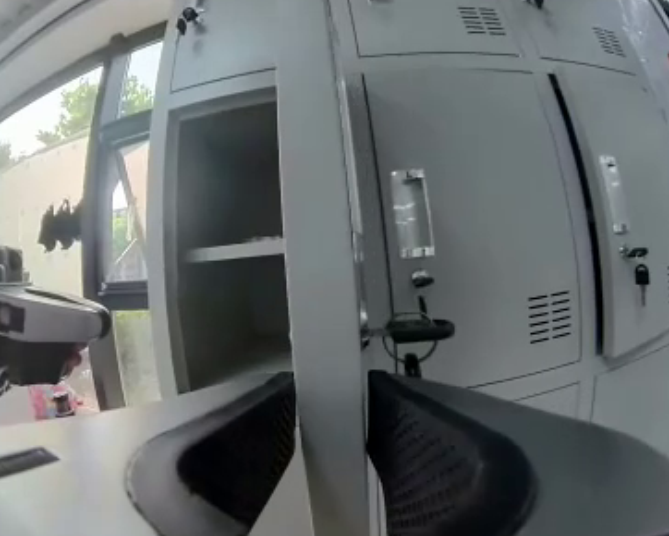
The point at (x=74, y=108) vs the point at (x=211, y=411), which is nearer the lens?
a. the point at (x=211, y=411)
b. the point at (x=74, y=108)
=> a
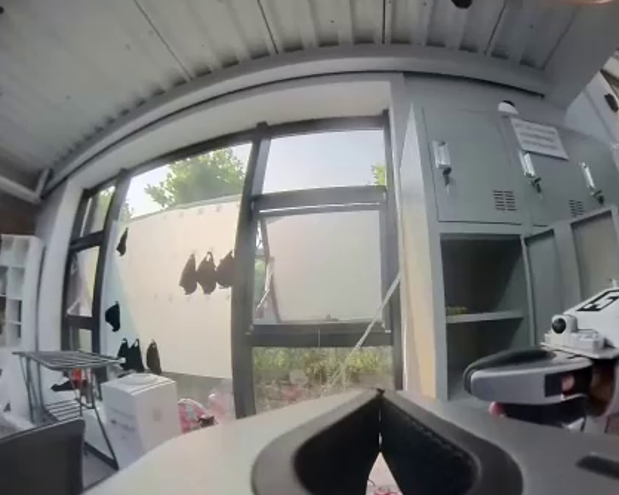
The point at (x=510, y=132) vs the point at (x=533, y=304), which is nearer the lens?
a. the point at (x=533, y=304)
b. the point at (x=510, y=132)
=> a
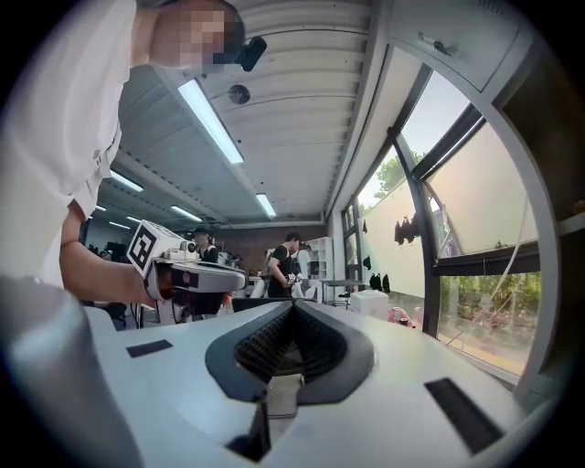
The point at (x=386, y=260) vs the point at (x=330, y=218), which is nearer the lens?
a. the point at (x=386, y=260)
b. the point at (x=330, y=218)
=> a
